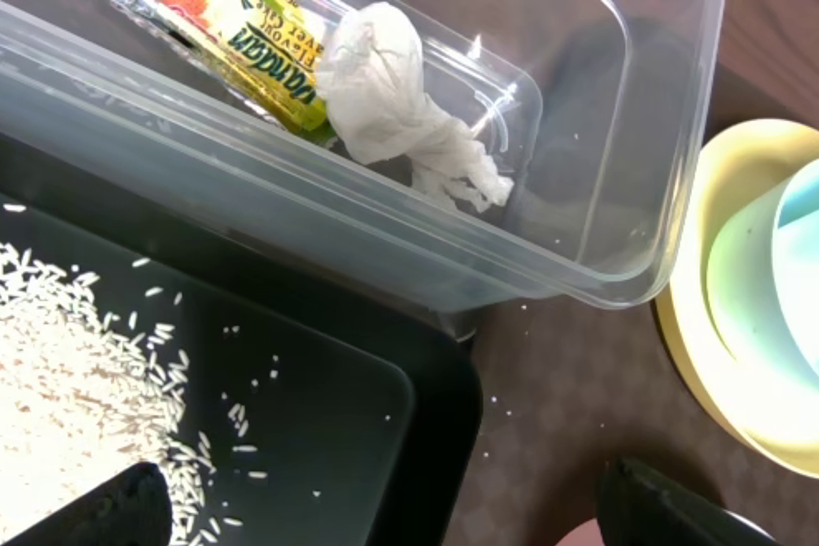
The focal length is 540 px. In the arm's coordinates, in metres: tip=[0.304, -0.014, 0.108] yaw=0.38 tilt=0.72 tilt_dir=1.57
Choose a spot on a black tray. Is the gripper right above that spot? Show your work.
Black tray: at (328, 416)
Spot straight below the gripper: (280, 445)
Gap right in the image ≈ 0.018 m
Gap up in the image ≈ 0.011 m
Image right, in the arm's axes = (cos(yaw), sin(yaw)) = (cos(0.38), sin(0.38)) = (0.929, 0.371)
Image up, in the arm's axes = (-sin(yaw), cos(yaw)) = (-0.371, 0.929)
Move = gap right × image right + gap up × image up = 0.018 × (0.929, 0.371) + 0.011 × (-0.371, 0.929) = (0.013, 0.017) m
Goal = tip + move = (0.304, -0.014) + (0.013, 0.017) = (0.317, 0.003) m
Distance to move = √(0.013² + 0.017²) = 0.021 m
Lined up (within 0.02 m)? 0.021 ≥ 0.02, so no
